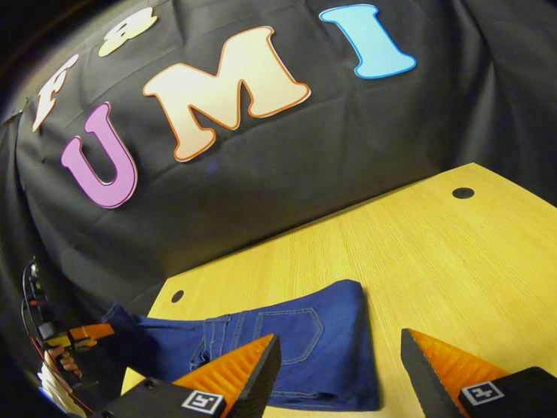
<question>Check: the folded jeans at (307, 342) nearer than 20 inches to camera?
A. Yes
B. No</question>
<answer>A</answer>
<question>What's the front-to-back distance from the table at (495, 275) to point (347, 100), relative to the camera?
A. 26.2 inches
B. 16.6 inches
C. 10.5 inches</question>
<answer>C</answer>
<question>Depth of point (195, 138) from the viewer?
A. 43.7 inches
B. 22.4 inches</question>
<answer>B</answer>
